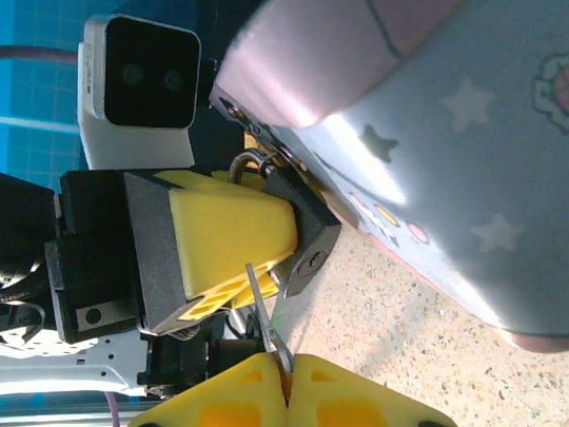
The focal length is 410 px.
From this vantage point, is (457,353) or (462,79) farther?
(457,353)

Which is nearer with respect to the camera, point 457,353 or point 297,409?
point 297,409

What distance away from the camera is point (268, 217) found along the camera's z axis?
0.12 m

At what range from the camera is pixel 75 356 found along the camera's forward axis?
423mm

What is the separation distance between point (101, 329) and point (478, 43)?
164mm

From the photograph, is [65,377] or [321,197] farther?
[65,377]

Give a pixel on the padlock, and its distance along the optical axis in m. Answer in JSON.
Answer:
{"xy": [302, 239], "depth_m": 0.125}

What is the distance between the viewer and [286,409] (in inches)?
2.62

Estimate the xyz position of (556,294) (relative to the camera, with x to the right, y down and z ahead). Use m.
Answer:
(0.043, 0.013, 0.064)

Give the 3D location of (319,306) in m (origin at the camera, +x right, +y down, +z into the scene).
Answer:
(0.033, 0.087, 0.385)

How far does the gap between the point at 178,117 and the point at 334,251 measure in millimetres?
217

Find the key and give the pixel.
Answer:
[261,306]

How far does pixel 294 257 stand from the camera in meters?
0.13

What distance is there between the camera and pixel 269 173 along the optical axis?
13.1 centimetres

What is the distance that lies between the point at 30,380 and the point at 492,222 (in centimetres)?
47.7

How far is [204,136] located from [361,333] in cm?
56.9

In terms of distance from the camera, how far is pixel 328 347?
0.36 m

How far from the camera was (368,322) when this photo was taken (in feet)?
0.98

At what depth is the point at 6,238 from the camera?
19.7 centimetres
